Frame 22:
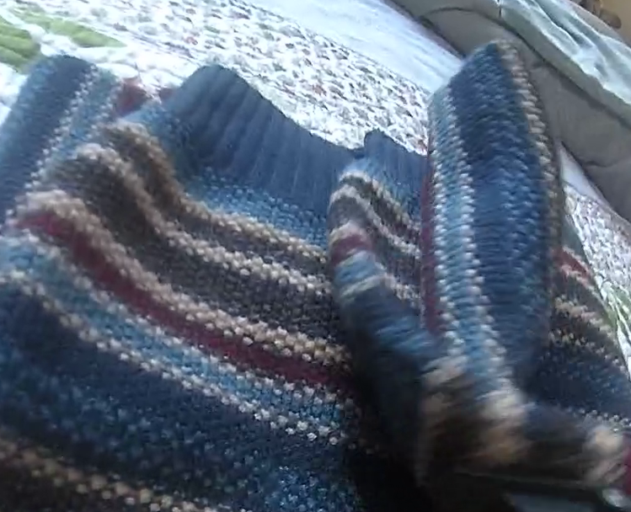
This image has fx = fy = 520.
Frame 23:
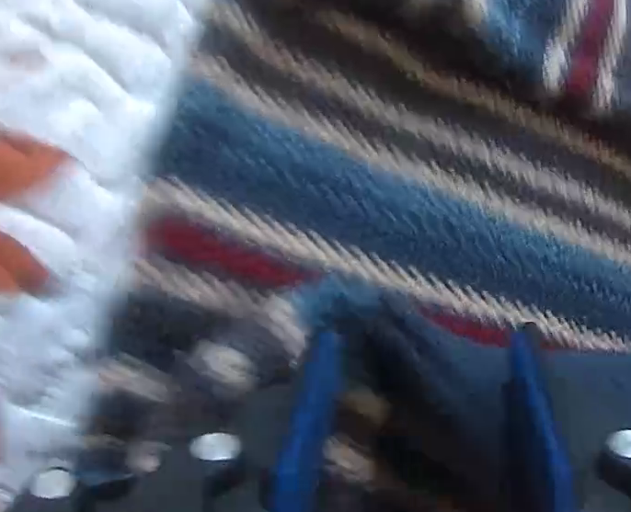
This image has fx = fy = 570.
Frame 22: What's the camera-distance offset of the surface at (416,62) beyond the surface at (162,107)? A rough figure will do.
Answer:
~0.40 m.
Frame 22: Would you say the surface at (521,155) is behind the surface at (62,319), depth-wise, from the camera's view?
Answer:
Yes.
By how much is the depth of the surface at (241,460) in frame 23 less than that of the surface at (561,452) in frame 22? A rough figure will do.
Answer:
0.04 m.
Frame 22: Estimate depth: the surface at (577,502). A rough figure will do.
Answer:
~0.11 m.
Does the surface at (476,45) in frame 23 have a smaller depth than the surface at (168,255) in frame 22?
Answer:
No.
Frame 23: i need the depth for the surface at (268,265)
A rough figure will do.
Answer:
~0.16 m.
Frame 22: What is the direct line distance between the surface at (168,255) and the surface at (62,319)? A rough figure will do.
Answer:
~0.05 m.
